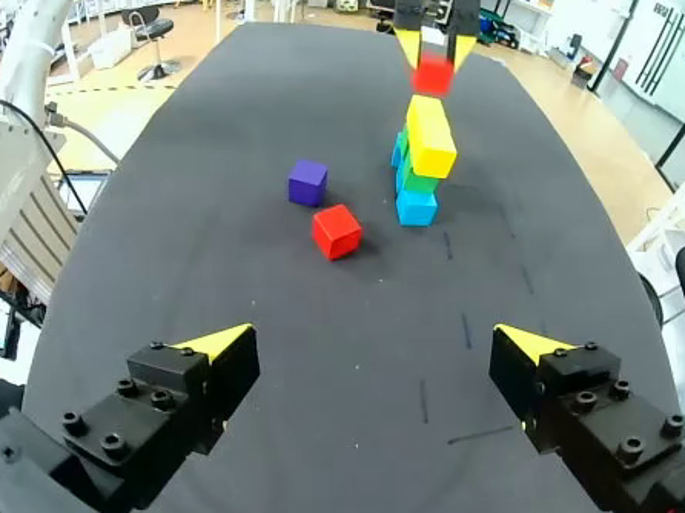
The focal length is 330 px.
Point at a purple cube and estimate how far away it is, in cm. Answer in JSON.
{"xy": [306, 182], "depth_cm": 28.8}
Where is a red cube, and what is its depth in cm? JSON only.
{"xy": [337, 231], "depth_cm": 26.1}
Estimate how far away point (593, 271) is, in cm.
33.4
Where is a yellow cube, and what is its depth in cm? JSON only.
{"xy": [429, 131], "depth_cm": 27.6}
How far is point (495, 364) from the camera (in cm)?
9.8
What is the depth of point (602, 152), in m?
2.350
